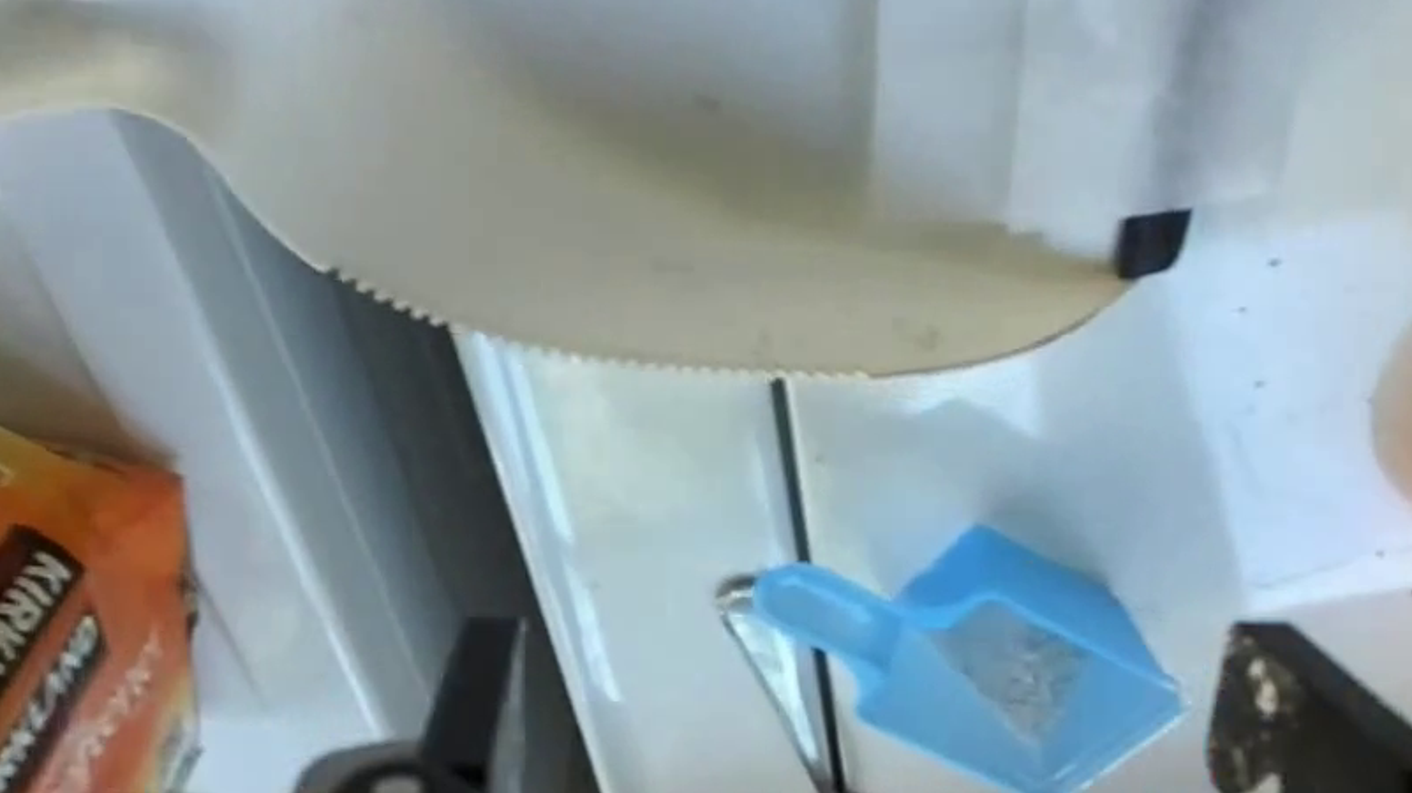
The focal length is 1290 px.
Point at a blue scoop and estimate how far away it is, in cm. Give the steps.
Pixel: (1012, 679)
Endpoints: (918, 748), (1020, 545)
Span in the image = sqrt((1020 - 918)^2 + (748 - 545)^2) = 227 px
Actual span ≈ 6.7 cm
Depth = focal length * actual span / span in the image = 1290 * 6.7 / 227 = 38.1 cm
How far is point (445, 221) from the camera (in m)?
0.279
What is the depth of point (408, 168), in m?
0.277
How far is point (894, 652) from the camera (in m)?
0.383
